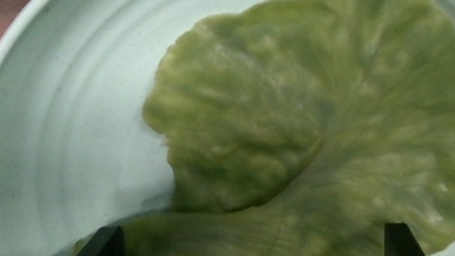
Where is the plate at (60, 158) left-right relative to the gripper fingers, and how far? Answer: To line the gripper up with the plate at (60, 158), it needs to move 6.3 centimetres to the left.
